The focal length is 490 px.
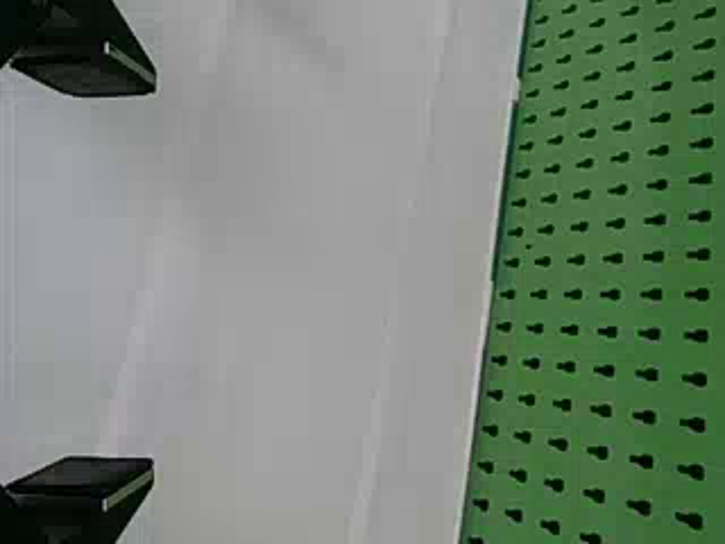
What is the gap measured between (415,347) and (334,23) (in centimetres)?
40.6

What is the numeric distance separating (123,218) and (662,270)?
0.624 m

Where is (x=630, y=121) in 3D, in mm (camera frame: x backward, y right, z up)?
(-709, 403, 227)

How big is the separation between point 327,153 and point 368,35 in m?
0.168

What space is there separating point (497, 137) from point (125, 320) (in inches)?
25.48

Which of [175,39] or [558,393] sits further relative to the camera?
[558,393]

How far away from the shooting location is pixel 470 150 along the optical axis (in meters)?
0.759

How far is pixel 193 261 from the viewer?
43.8 cm

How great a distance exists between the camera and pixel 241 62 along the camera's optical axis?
0.467 meters

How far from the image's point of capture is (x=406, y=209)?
64.5cm

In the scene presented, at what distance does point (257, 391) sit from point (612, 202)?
1.823ft

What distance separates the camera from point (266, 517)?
486 mm

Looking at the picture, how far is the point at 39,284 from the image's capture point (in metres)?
0.362

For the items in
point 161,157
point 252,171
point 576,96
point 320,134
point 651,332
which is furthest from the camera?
point 576,96

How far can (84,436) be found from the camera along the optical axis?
380 mm

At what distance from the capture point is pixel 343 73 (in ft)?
1.840

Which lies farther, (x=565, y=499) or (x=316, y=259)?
(x=565, y=499)

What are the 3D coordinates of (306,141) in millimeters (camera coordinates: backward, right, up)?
(-527, -58, 139)

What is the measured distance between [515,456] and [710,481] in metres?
0.237

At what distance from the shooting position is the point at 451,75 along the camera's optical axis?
0.728 m

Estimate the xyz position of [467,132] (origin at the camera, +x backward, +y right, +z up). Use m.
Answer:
(-0.757, 0.165, 0.218)

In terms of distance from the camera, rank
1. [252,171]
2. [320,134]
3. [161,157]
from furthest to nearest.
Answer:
[320,134], [252,171], [161,157]

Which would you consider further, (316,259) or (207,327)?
(316,259)
